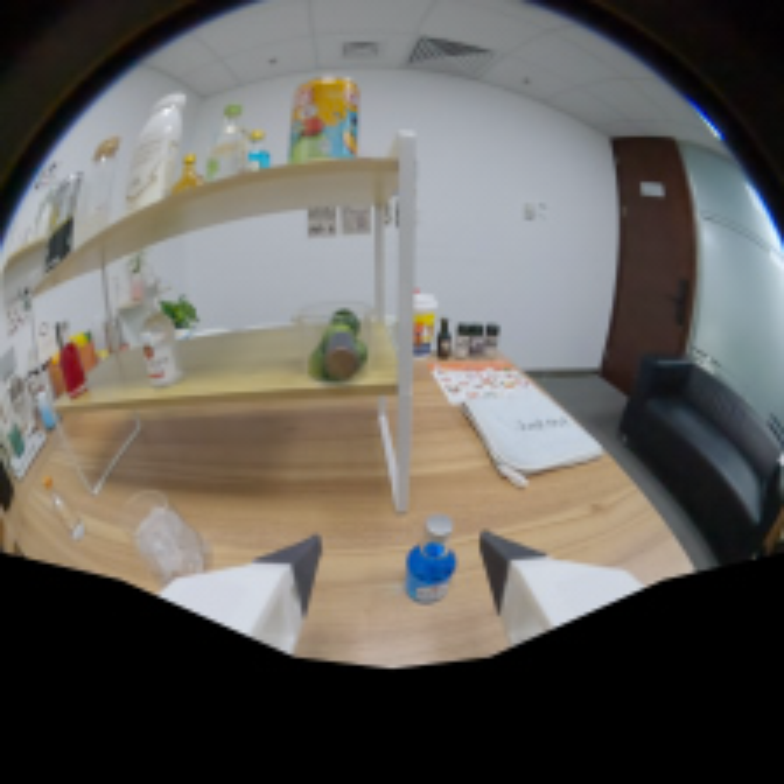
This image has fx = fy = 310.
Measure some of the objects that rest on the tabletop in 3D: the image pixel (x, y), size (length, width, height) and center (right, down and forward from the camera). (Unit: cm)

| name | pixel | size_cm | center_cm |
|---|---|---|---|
| blue bottle | [432, 565] | [3.6, 2.4, 10.1] | [3.0, 13.7, 20.4] |

